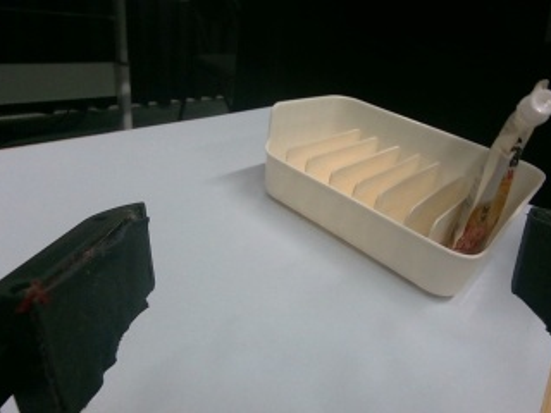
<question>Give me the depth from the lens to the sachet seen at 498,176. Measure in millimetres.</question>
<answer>Roughly 270mm.</answer>
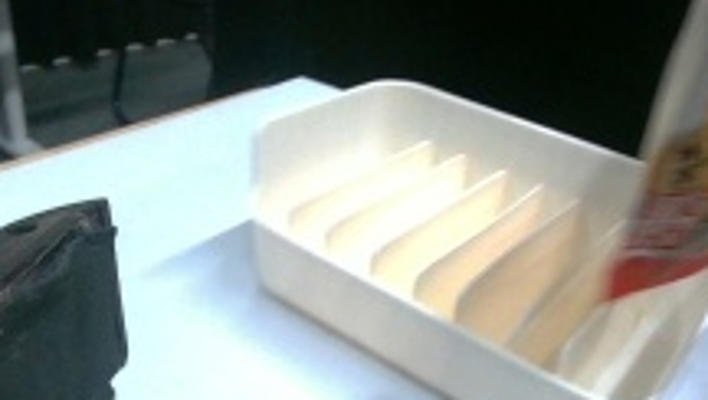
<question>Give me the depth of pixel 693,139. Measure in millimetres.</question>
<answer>Roughly 244mm.</answer>
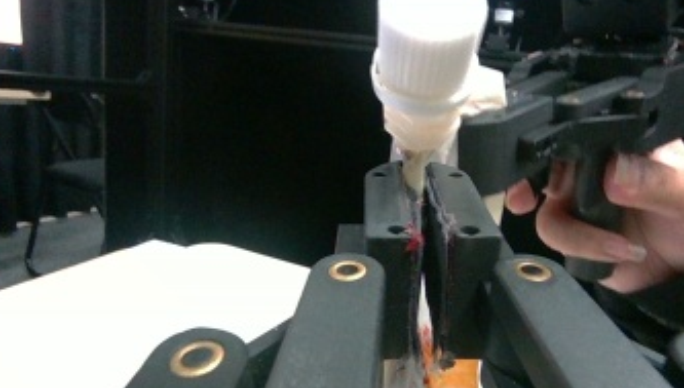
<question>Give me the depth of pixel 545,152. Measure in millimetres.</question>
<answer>Roughly 138mm.</answer>
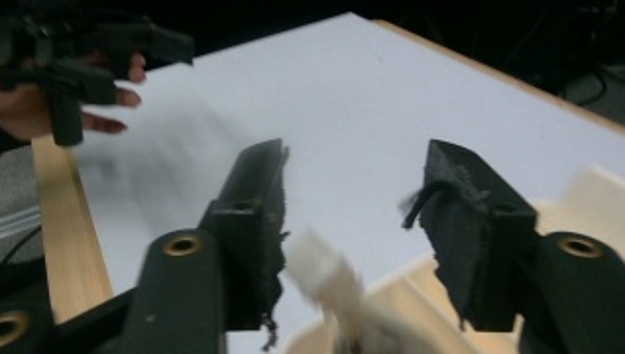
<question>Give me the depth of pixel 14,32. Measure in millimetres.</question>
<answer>Roughly 291mm.</answer>
